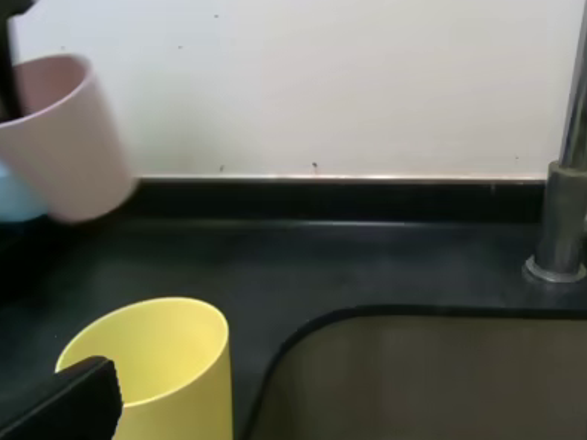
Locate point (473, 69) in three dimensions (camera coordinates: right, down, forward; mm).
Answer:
(167, -140, 435)

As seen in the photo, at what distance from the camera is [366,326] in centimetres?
38.0

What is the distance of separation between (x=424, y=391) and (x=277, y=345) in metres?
0.128

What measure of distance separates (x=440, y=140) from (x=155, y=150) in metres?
0.299

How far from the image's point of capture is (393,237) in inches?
18.79

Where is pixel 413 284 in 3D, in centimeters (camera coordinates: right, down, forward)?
(10.2, 5.5, 40.1)

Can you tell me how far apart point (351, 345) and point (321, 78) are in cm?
25.3

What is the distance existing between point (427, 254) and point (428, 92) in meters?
0.154

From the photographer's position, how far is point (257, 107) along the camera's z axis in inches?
19.51

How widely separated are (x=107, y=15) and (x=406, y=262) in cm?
36.7

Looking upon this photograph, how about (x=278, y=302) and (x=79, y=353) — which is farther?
(x=278, y=302)

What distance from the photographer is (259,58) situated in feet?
1.556

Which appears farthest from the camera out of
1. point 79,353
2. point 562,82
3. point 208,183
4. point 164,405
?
point 208,183

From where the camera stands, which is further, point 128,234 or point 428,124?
point 128,234

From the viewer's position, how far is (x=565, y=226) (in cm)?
36.4

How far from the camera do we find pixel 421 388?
1.245 feet

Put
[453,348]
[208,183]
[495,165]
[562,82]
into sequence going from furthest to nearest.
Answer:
[208,183]
[495,165]
[562,82]
[453,348]

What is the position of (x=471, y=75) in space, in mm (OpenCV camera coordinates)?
(167, -135, 437)

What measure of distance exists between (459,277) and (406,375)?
0.094 metres

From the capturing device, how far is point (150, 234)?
53.8 centimetres

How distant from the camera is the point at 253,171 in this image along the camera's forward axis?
1.726 ft

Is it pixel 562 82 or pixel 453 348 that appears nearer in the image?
pixel 453 348

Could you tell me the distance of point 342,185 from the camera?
492 mm
